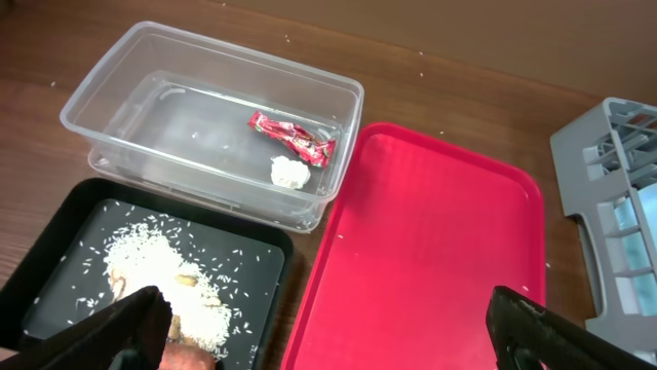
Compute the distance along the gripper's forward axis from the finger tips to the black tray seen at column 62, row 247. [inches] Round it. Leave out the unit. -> 9
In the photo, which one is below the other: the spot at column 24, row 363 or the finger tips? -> the spot at column 24, row 363
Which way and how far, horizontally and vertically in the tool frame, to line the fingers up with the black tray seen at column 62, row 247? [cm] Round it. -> 31 left, then 16 down
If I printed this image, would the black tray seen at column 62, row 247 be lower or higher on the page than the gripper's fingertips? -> higher
